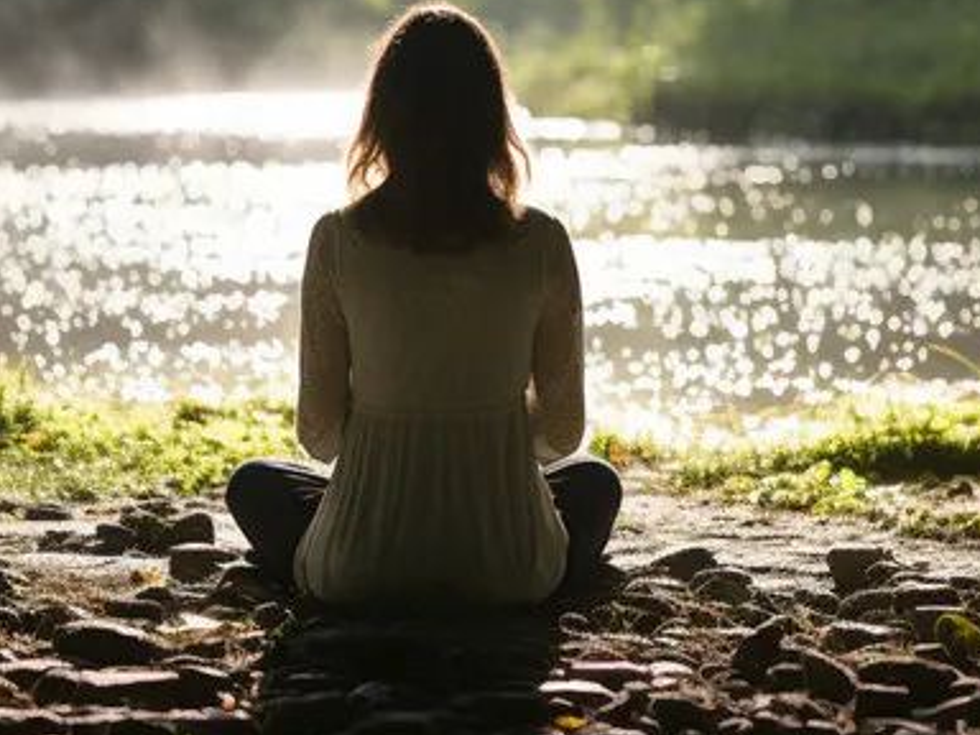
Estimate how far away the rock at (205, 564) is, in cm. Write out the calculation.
Endpoints: (167, 557), (236, 555)
Physical size ≈ 16.7 cm
Size in the image = sqrt((236 - 167)^2 + (557 - 555)^2) = 69 px
Focal length ≈ 2370 px
Distance = focal length * physical size / size in the image = 2370 * 16.7 / 69 = 573.6 cm
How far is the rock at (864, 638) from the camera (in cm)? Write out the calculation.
Endpoints: (822, 638), (897, 638)
Physical size ≈ 15.8 cm
Size in the image = 897 - 822 = 75 px
Distance = focal length * physical size / size in the image = 2370 * 15.8 / 75 = 499.3 cm
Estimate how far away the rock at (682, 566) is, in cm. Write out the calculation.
Endpoints: (650, 574), (704, 547)
Physical size ≈ 14.7 cm
Size in the image = sqrt((704 - 650)^2 + (574 - 547)^2) = 60 px
Distance = focal length * physical size / size in the image = 2370 * 14.7 / 60 = 580.6 cm
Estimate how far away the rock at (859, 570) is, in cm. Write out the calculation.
Endpoints: (825, 560), (891, 560)
Physical size ≈ 15.9 cm
Size in the image = 891 - 825 = 66 px
Distance = focal length * physical size / size in the image = 2370 * 15.9 / 66 = 571.0 cm
